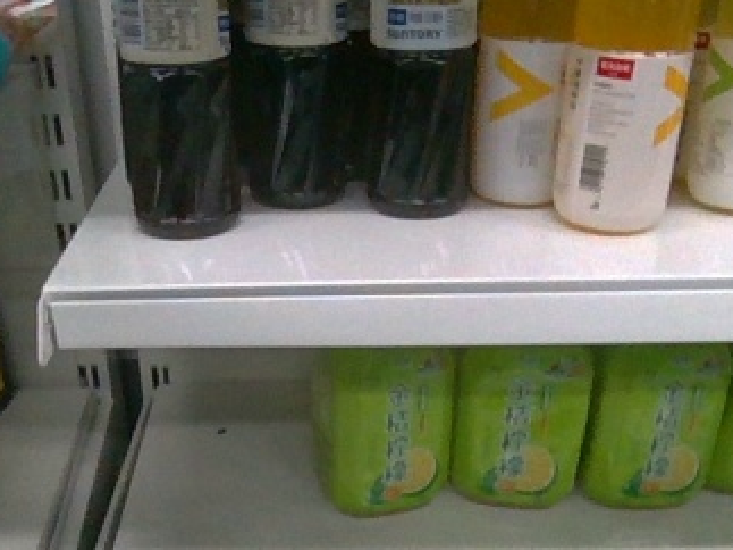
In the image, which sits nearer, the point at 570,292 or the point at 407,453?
the point at 570,292

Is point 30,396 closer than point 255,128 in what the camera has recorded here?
No

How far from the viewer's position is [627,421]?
0.692m

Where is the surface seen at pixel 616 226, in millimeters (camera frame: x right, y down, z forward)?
(145, -28, 553)

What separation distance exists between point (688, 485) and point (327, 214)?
37.0 centimetres

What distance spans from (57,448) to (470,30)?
50.8cm

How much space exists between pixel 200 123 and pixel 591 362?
33.7 cm

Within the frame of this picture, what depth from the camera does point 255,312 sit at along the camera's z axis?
49.0cm

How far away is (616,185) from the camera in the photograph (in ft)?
1.778

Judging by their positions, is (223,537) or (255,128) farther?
(223,537)

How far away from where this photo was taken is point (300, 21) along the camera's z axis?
0.556m

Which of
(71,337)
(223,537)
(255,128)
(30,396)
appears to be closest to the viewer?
(71,337)

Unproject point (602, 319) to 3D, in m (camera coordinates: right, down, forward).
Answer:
(0.125, 0.024, 0.500)

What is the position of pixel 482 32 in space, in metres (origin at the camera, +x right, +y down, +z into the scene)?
(0.068, -0.143, 0.574)

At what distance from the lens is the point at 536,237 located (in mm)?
555

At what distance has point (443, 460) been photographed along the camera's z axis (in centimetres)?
71.7

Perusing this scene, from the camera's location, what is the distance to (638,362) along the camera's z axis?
26.66 inches

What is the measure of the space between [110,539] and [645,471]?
420mm

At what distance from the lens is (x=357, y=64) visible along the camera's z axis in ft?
1.918

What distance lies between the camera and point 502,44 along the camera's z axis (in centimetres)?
56.6

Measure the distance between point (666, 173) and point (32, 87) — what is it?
1.678 feet

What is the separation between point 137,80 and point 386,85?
14.4cm

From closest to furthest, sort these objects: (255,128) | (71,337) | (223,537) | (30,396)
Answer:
(71,337) → (255,128) → (223,537) → (30,396)
